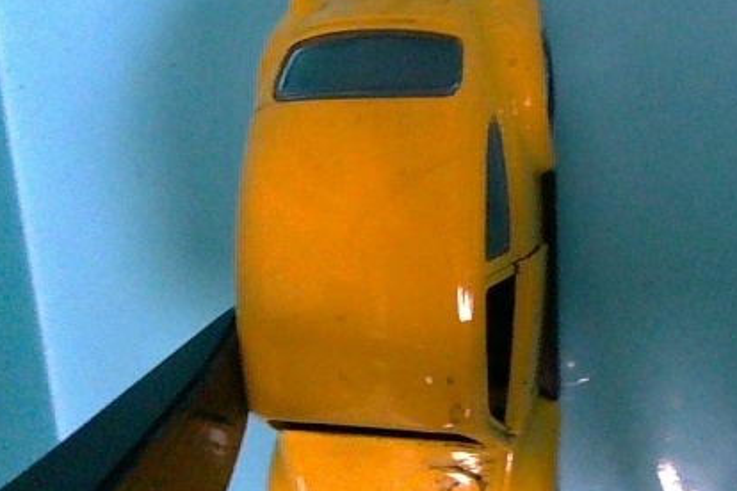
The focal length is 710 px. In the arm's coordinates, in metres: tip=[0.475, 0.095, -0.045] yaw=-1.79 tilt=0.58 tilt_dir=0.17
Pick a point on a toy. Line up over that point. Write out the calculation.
Toy: pixel (394, 260)
Where the gripper would land: (537, 312)
Offset right in the picture ≈ -0.013 m
Offset up in the picture ≈ 0.009 m
Picture right, in the arm's axes = (cos(yaw), sin(yaw)) = (cos(-1.79), sin(-1.79)) = (-0.217, -0.976)
Picture up, in the arm's axes = (-sin(yaw), cos(yaw)) = (0.976, -0.217)
Move = offset right × picture right + offset up × picture up = -0.013 × (-0.217, -0.976) + 0.009 × (0.976, -0.217) = (0.012, 0.011) m
New position = tip + move = (0.475, 0.095) + (0.012, 0.011) = (0.487, 0.106) m
Distance to move = √(0.012² + 0.011²) = 0.016 m
Lined up before the move (within 0.02 m)? 0.016 < 0.02, so yes
